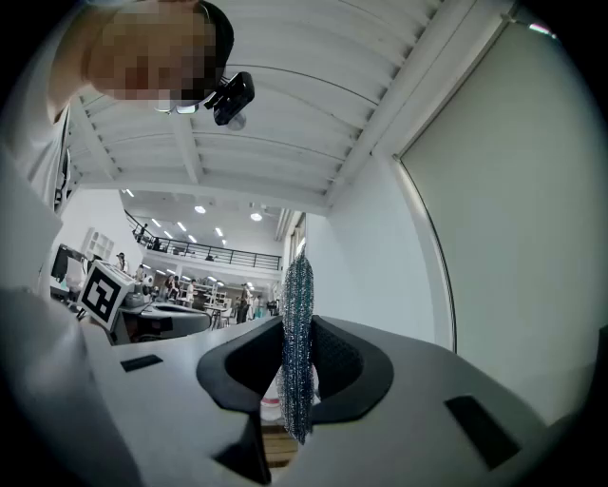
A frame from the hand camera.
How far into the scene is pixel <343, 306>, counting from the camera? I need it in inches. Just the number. 57.1
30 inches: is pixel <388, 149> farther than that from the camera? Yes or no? Yes
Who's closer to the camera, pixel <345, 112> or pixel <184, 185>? pixel <345, 112>
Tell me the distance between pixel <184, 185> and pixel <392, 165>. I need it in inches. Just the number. 100.9
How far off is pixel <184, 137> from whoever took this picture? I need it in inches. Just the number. 42.0
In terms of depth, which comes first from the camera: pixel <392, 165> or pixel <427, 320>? pixel <427, 320>
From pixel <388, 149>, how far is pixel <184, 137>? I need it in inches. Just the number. 83.2
